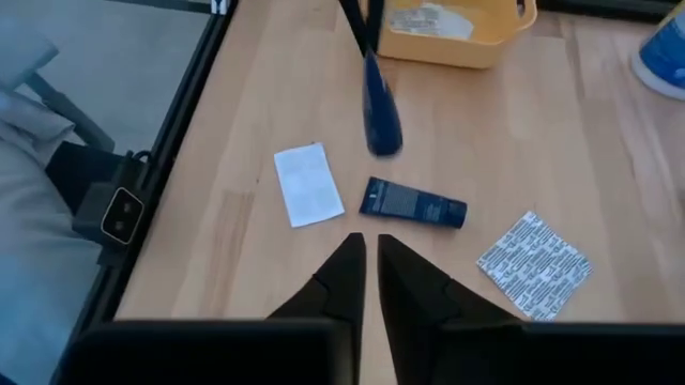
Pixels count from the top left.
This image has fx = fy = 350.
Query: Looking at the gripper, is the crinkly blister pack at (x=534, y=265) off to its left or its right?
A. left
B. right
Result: B
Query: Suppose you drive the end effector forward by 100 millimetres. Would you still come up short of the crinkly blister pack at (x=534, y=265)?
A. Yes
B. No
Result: A
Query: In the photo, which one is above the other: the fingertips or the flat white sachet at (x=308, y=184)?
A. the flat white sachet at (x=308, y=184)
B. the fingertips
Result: A
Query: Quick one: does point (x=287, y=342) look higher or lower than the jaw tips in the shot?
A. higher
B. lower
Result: B
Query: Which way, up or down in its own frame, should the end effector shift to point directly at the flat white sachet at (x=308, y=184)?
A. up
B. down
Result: B
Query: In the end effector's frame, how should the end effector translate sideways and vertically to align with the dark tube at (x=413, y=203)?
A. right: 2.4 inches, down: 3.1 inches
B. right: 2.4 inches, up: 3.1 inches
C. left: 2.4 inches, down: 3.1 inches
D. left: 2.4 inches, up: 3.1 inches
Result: A
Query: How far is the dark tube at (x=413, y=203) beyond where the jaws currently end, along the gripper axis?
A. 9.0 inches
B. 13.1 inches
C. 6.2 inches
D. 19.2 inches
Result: A
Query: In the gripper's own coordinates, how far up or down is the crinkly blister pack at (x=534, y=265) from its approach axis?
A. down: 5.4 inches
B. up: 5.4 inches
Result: A
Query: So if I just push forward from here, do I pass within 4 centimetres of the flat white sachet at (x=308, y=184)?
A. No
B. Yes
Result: A
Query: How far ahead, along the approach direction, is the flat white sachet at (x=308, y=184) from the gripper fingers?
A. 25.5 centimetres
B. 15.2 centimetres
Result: A
